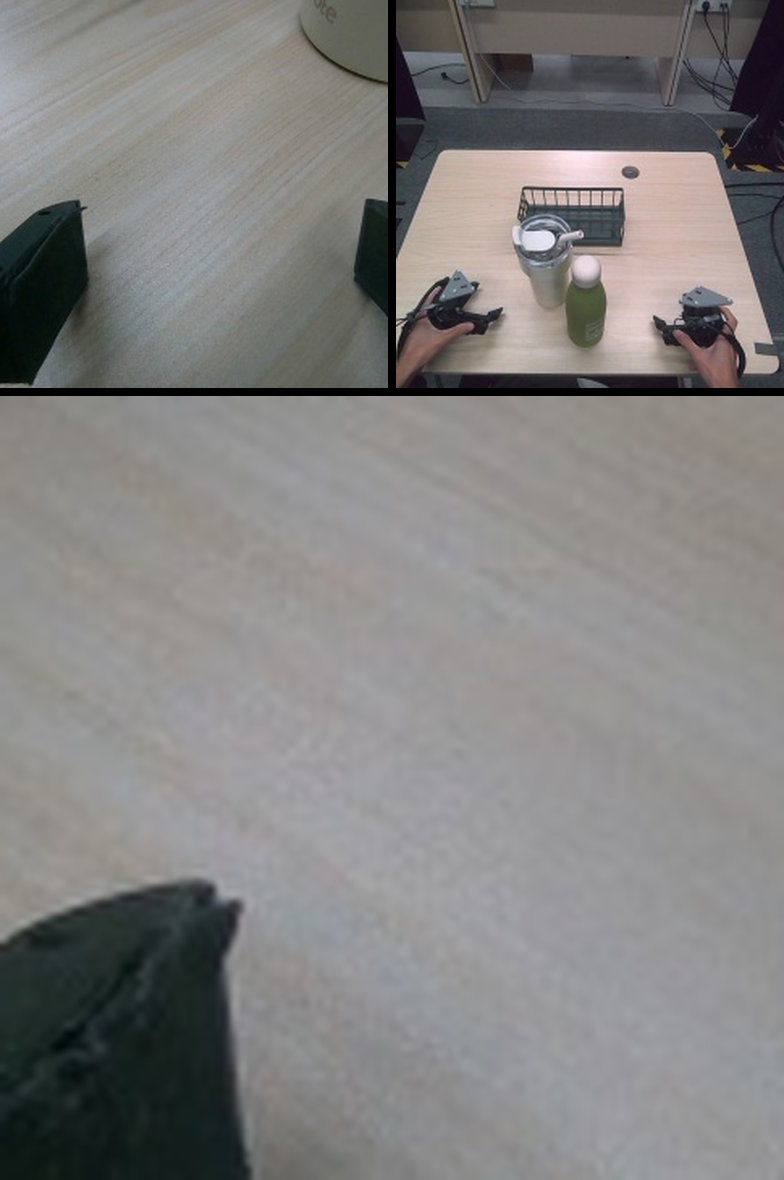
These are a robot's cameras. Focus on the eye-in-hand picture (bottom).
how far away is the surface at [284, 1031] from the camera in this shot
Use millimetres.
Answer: Around 112 millimetres.
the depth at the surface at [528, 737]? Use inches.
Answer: Maybe 4.8 inches.
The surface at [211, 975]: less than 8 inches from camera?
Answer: yep
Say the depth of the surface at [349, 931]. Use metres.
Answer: Somewhere near 0.116 metres.
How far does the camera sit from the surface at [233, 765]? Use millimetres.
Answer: 125 millimetres from the camera.
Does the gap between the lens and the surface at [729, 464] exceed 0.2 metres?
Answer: nope
